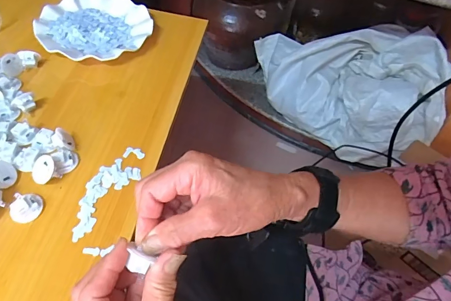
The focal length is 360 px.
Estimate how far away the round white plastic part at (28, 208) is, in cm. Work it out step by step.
Endpoints: (8, 207), (43, 207)
Real span ≈ 3.8 cm
Apparent span = 43 - 8 = 35 px
Distance = focal length × real span / apparent span = 360 × 3.8 / 35 = 39.1 cm
